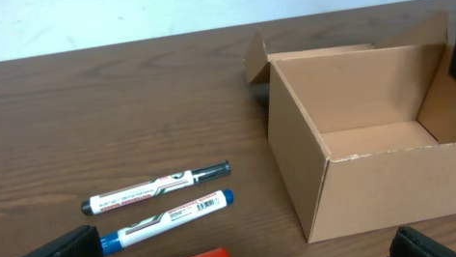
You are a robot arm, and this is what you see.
Does the TCP fall short of the blue-capped marker after 67mm along its heading?
1: No
2: Yes
2: Yes
Check: the blue-capped marker lies to the left of the end effector?
1: Yes
2: No
1: Yes
